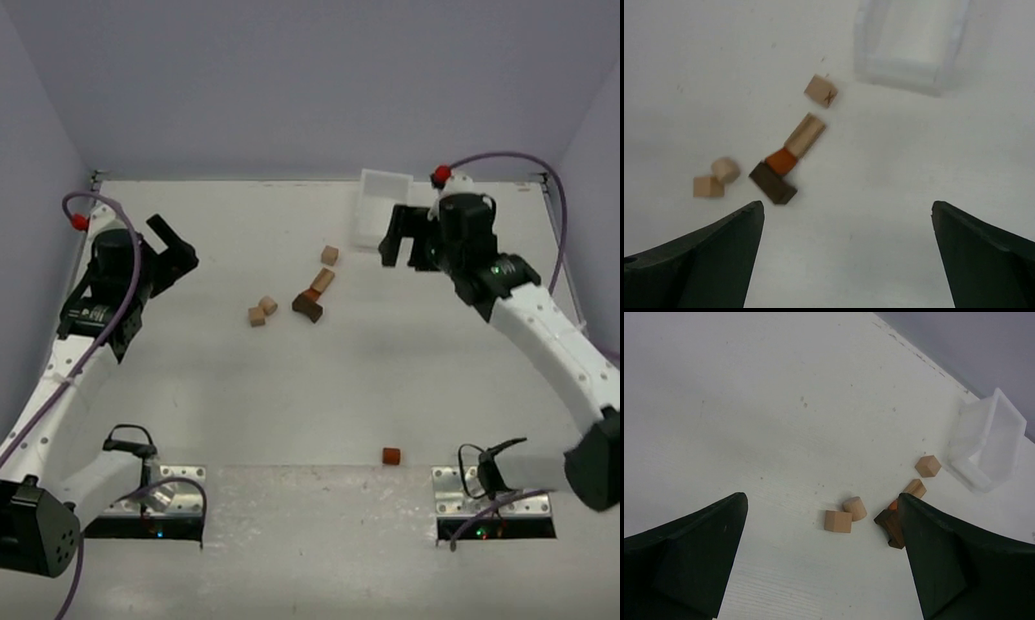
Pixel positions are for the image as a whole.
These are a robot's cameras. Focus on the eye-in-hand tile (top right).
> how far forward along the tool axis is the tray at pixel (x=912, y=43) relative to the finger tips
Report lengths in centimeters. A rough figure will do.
28cm.
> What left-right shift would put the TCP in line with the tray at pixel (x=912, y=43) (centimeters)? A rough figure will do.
8cm to the right.
